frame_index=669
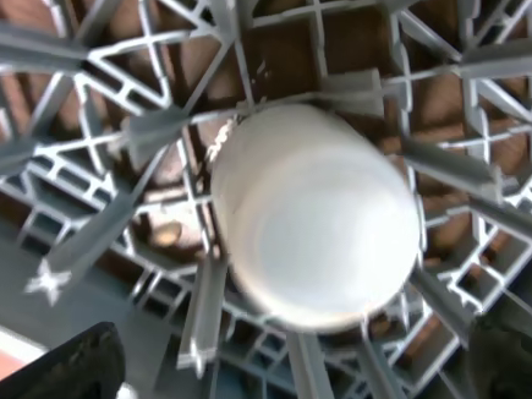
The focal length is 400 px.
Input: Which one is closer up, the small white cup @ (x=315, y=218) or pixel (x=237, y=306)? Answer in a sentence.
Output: Of the small white cup @ (x=315, y=218) and pixel (x=237, y=306), the one in front from the camera's view is the small white cup @ (x=315, y=218).
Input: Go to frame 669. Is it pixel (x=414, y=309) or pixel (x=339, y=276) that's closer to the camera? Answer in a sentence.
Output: Out of pixel (x=414, y=309) and pixel (x=339, y=276), closest to the camera is pixel (x=339, y=276).
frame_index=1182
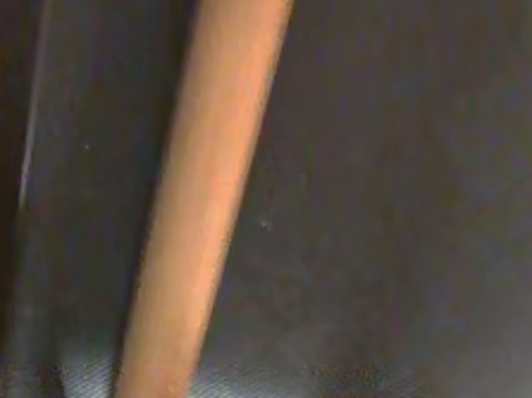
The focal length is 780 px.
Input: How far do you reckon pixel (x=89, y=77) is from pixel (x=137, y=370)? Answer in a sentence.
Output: A string stretched from pixel (x=89, y=77) to pixel (x=137, y=370) would measure 29 mm.
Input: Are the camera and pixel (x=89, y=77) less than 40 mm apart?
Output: No
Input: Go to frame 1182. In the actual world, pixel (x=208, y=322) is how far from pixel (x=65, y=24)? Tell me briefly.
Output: The straight-line distance between pixel (x=208, y=322) and pixel (x=65, y=24) is 33 mm.
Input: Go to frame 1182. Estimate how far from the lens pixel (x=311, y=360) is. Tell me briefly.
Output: Pixel (x=311, y=360) sits 82 mm from the camera.
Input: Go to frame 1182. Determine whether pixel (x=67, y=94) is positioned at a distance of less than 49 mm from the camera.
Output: No
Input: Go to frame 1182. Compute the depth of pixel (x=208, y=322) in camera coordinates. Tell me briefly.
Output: Measured from the camera, pixel (x=208, y=322) is 80 mm away.
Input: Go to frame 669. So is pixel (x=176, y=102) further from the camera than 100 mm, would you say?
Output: Yes
